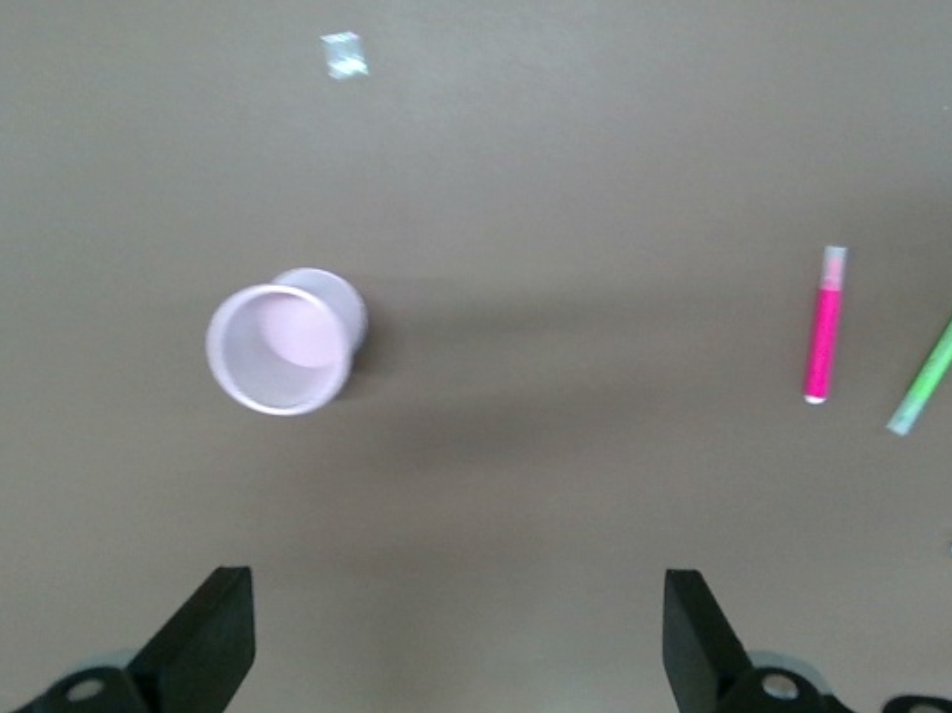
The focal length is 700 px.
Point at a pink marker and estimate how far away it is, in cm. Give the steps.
Location: (828, 304)
Endpoints: (815, 404), (836, 247)
Span in the image = √((836 − 815)² + (404 − 247)²) = 158 px
True span ≈ 13.1 cm
Depth = focal length × true span / span in the image = 700 × 13.1 / 158 = 58.0 cm
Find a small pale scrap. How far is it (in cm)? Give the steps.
Location: (342, 45)
Endpoints: (340, 33), (349, 77)
Span in the image = √((349 − 340)² + (77 − 33)²) = 45 px
True span ≈ 3.2 cm
Depth = focal length × true span / span in the image = 700 × 3.2 / 45 = 49.8 cm
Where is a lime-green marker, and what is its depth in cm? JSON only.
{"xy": [927, 378], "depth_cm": 57.9}
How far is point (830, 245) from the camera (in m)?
0.561
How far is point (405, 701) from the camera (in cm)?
64.5
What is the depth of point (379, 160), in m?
0.533
